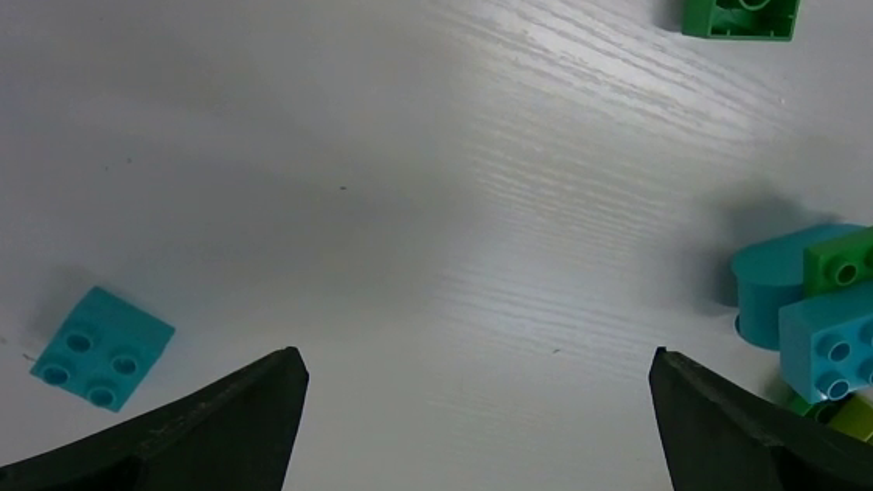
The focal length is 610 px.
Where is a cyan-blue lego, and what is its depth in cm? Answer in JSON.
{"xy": [101, 353], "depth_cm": 21.0}
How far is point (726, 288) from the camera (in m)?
0.268
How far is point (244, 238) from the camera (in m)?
0.220
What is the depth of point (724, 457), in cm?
10.2
